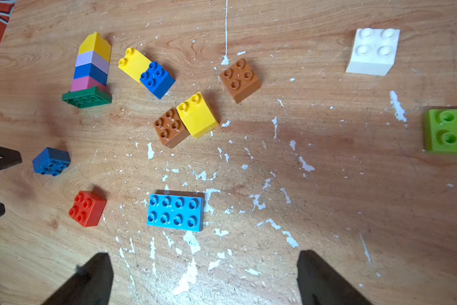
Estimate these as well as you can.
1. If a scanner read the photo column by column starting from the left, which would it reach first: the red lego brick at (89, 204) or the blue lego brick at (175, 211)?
the red lego brick
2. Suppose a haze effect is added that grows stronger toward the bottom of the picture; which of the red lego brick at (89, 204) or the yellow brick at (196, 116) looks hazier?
the red lego brick
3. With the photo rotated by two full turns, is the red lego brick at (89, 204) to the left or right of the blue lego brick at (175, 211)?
left
